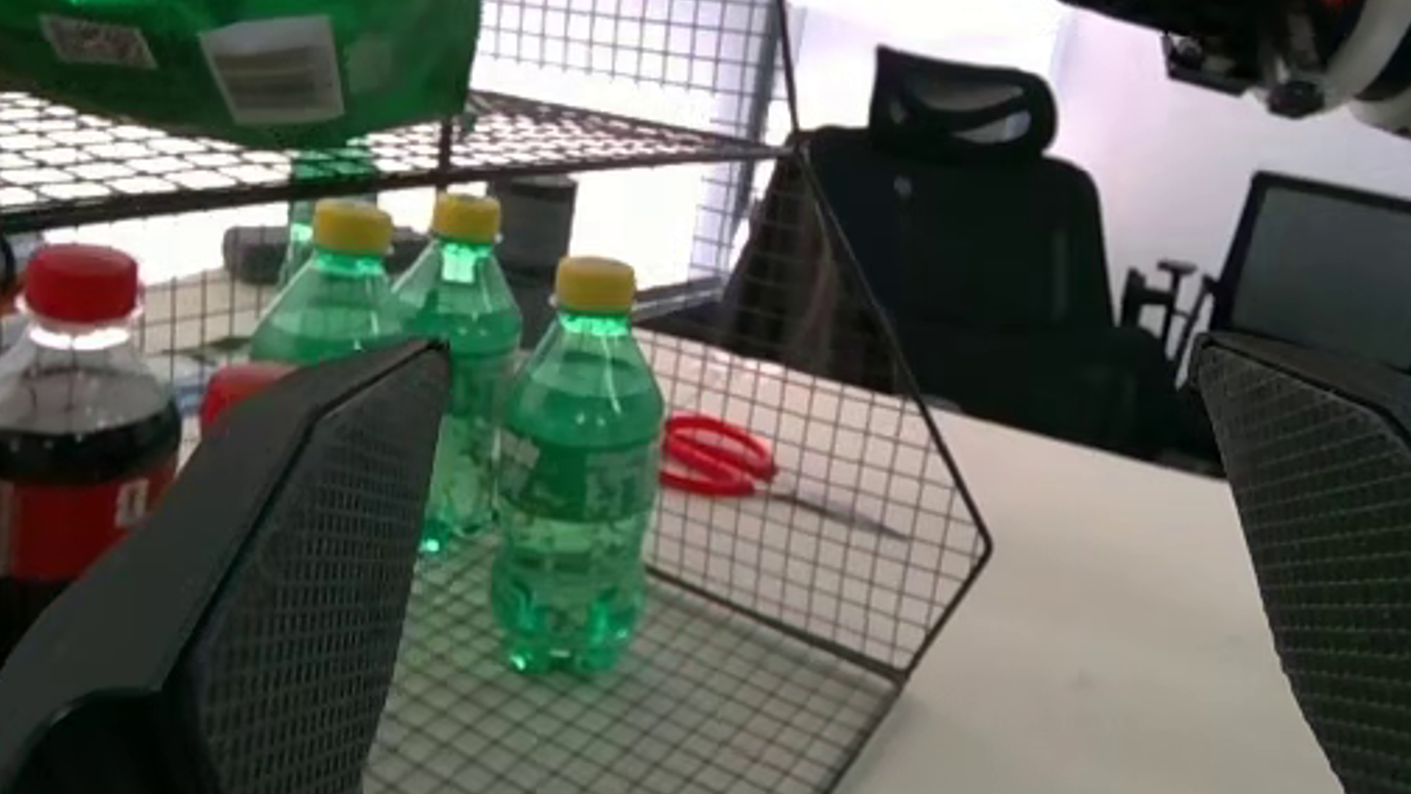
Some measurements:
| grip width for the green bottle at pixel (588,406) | 0.058 metres. |
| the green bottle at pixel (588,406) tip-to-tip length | 0.156 metres. |
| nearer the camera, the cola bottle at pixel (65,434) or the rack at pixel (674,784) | The cola bottle. |
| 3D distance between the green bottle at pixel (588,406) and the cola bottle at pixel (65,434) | 0.163 metres. |
